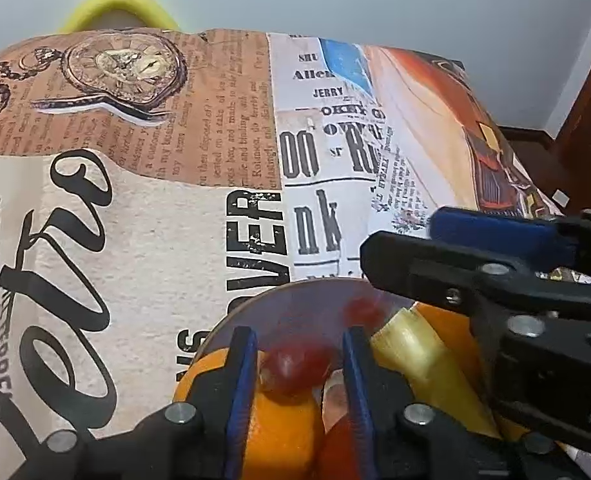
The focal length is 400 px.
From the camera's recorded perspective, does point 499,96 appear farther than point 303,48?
Yes

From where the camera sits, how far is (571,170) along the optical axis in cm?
172.3

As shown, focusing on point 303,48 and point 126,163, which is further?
point 303,48

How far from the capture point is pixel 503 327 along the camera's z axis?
0.209 feet

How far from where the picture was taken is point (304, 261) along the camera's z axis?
0.268 meters

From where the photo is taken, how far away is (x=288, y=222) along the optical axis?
28.7 cm

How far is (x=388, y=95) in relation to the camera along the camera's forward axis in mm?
395

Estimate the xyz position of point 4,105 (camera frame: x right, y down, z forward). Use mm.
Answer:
(-249, -114, 256)

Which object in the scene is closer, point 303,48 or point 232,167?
point 232,167

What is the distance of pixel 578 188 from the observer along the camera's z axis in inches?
65.18

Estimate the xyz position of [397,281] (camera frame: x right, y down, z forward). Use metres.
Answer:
(0.031, 0.013, 0.118)

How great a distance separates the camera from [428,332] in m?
0.163

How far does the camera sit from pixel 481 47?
4.438 feet

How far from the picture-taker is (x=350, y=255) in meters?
0.272

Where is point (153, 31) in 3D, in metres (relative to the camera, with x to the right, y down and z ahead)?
(-0.164, -0.239, 0.390)

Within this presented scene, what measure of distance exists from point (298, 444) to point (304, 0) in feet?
3.998

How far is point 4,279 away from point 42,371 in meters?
0.070

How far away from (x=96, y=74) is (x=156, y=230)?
0.572 feet

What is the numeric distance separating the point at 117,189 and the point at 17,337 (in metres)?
0.129

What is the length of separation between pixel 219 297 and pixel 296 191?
113 millimetres

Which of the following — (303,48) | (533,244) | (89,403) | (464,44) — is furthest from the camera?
(464,44)

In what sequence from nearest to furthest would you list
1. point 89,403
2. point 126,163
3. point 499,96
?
point 89,403, point 126,163, point 499,96

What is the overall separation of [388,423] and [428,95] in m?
0.402
